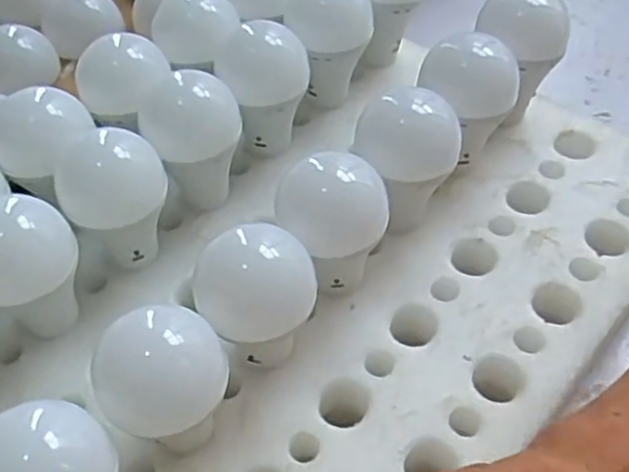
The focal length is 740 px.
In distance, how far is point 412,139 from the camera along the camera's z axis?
456 millimetres

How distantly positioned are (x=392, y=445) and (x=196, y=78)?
0.852ft

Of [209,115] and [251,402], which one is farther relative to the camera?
[209,115]

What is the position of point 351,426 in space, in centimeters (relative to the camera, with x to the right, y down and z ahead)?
(2.1, 10.9, 42.2)

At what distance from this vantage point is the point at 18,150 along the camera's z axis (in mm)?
465

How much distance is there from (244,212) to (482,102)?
177 millimetres

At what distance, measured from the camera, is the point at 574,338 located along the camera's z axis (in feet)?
1.495

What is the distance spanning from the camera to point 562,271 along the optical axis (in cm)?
48.7

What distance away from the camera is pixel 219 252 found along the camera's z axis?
39.7 cm

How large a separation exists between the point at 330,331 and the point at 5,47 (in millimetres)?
350

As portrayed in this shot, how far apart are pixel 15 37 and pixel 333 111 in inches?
10.26

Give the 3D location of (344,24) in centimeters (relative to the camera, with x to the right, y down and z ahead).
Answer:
(2.1, -15.3, 54.3)

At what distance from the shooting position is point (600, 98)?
0.713 meters

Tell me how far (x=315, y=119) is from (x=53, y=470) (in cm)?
35.1

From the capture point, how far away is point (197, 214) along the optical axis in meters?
0.532

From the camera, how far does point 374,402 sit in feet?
1.411

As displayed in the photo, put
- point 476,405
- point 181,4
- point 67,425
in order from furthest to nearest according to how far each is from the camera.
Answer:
point 181,4
point 476,405
point 67,425

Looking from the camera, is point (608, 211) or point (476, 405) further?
point (608, 211)

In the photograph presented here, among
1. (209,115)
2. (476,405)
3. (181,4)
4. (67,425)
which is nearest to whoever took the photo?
(67,425)

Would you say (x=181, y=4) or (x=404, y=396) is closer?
(x=404, y=396)

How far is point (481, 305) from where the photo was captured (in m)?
0.471

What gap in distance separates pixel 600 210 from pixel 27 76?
17.49 inches

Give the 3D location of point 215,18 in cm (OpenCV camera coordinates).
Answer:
(-7.1, -15.6, 53.4)
